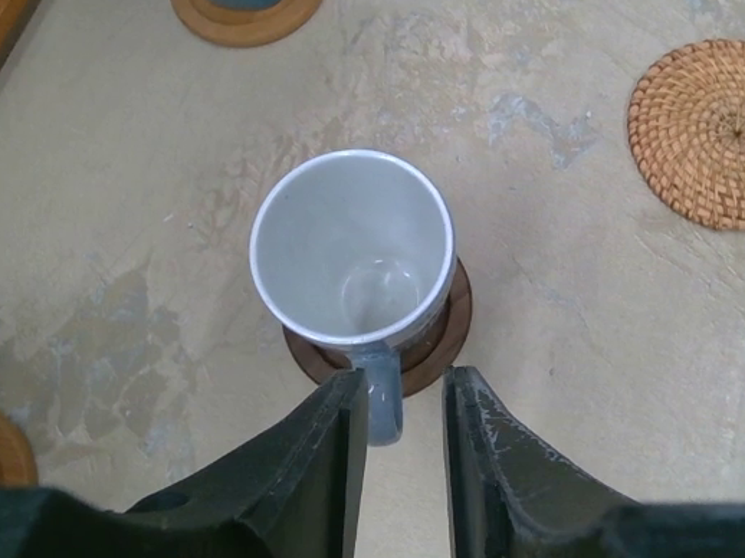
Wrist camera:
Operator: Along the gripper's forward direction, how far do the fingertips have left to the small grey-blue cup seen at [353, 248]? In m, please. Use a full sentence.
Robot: The gripper's remaining advance to be level with the small grey-blue cup seen at [353, 248] is 0.107 meters.
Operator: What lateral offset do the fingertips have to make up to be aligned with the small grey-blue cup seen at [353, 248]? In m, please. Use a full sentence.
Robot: The side offset from the fingertips to the small grey-blue cup seen at [353, 248] works out to 0.029 meters left.
